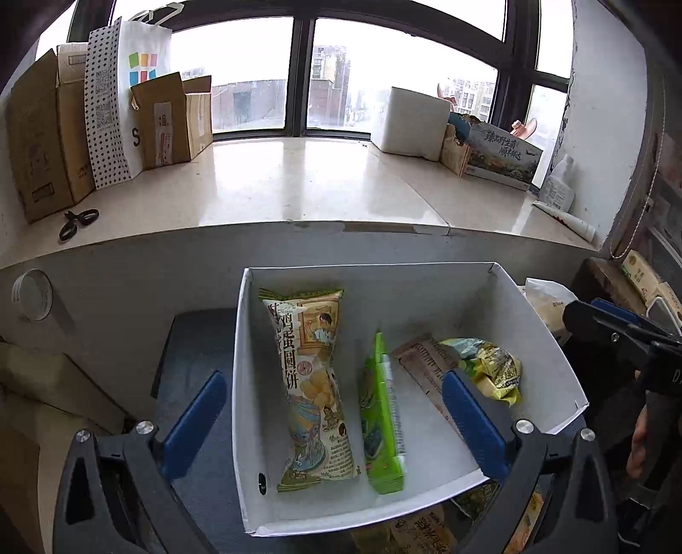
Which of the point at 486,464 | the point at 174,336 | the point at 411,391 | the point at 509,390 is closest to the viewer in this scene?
the point at 486,464

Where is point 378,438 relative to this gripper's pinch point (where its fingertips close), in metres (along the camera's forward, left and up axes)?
(0.061, -0.035, -0.083)

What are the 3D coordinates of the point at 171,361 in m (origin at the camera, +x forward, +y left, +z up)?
(0.273, 0.206, -0.082)

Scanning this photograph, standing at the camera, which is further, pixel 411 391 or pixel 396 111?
pixel 396 111

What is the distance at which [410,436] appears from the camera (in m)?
0.237

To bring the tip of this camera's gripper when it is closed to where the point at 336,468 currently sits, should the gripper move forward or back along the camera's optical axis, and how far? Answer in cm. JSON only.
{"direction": "forward", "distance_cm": 4.8}

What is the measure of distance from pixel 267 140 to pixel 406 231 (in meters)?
0.514

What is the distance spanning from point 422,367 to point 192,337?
0.289m

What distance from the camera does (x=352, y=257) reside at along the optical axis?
316 mm

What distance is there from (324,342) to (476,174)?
0.632 m

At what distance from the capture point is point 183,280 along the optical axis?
0.293 metres

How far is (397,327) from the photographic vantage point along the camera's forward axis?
30.9cm

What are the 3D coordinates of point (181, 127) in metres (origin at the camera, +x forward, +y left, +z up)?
(0.393, 0.323, 0.351)

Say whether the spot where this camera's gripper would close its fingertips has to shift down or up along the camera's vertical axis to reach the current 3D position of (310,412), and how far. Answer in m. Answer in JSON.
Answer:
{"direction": "down", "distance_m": 0.055}

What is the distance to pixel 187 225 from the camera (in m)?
0.256

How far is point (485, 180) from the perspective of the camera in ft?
1.862

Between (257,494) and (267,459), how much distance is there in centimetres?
7.6

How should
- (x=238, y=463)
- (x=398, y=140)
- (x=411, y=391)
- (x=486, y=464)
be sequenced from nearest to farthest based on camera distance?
(x=486, y=464) < (x=238, y=463) < (x=411, y=391) < (x=398, y=140)

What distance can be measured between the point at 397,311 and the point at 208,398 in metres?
0.237

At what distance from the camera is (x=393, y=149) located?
1.879 feet

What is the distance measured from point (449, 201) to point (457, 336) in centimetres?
21.8

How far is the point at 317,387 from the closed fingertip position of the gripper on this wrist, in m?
0.071

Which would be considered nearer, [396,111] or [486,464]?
[486,464]

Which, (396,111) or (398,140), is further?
(398,140)

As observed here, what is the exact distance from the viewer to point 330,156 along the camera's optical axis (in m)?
0.498

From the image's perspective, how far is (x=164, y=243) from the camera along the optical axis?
0.253 meters

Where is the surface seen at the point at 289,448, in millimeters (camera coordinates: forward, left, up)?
(215, 44, -145)
